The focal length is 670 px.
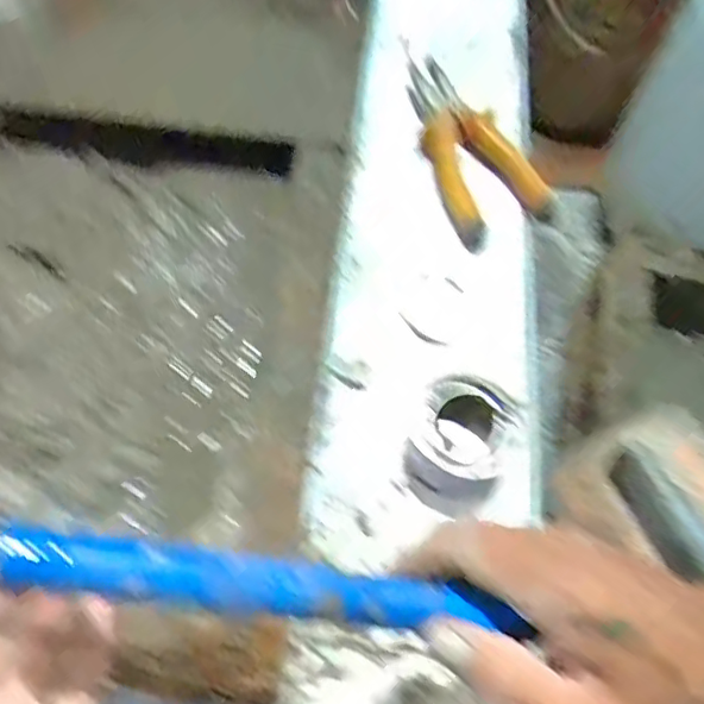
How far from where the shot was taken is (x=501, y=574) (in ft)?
0.79

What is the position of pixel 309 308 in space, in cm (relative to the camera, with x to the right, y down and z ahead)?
(-3.3, -3.4, 53.2)

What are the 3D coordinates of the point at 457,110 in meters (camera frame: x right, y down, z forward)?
(0.092, -0.211, 0.587)

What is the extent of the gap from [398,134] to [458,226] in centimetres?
11.0

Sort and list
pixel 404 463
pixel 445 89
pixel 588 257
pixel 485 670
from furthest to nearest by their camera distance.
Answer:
1. pixel 588 257
2. pixel 445 89
3. pixel 404 463
4. pixel 485 670

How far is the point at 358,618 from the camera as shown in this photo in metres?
0.24

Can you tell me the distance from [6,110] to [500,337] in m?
0.54

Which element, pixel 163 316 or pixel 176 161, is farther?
pixel 176 161

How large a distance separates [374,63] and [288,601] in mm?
544

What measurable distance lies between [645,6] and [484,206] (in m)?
0.31

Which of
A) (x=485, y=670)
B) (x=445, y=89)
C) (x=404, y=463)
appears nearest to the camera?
(x=485, y=670)

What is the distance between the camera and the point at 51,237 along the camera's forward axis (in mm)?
605

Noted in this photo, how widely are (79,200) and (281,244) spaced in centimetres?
20.3

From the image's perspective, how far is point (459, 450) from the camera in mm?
463

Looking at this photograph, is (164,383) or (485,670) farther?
(164,383)

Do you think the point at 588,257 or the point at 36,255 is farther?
the point at 588,257

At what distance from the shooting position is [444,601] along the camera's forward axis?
0.25 meters

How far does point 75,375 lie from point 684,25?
2.122 feet

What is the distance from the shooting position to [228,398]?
0.54 meters

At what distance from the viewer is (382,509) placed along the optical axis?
0.45 m

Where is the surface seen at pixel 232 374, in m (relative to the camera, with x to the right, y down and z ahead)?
(-0.097, 0.018, 0.545)

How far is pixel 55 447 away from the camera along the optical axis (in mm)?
552

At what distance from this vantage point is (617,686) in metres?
0.23
